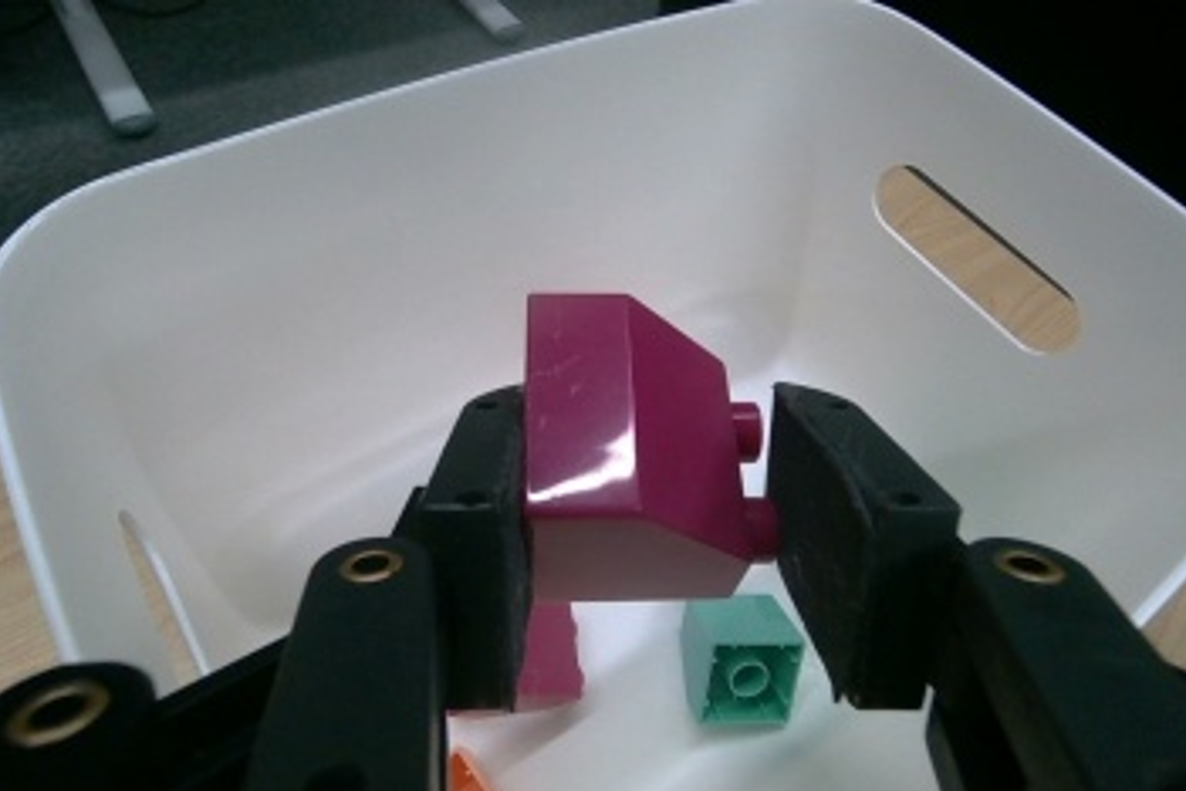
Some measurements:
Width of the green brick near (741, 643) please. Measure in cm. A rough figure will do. I'd put it at 4 cm.
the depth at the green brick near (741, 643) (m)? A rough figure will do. Maybe 0.23 m.
